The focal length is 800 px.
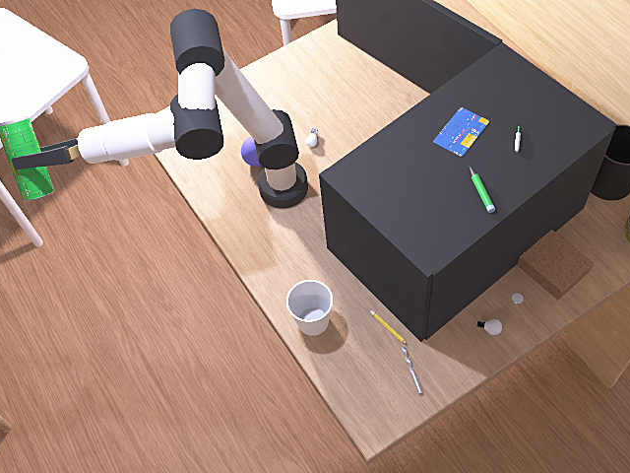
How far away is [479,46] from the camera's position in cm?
141.2

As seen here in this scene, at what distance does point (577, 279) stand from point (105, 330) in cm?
143.7

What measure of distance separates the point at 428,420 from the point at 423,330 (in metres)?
0.144

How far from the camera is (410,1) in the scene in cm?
146.7

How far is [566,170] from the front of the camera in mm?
1241

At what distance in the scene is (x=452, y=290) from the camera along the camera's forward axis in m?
1.258

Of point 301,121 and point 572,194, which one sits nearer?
point 572,194

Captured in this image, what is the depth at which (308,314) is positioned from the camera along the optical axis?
1385 millimetres

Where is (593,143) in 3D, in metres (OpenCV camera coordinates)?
(0.435, -0.146, 1.252)

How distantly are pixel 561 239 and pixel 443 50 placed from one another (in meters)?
0.413

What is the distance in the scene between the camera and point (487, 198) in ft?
3.936

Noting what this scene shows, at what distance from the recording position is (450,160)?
1.255 m

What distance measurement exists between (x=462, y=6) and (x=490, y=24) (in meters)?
0.080

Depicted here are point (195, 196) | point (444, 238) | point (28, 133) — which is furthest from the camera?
point (195, 196)

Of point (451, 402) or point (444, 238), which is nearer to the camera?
point (444, 238)

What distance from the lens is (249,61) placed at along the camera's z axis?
9.270 feet

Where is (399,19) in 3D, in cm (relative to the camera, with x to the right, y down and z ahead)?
(16.1, -41.5, 152.9)

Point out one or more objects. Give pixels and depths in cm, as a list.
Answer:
- marker (482,191): 120.7 cm
- bulb (491,326): 132.7 cm
- cup (310,305): 138.6 cm
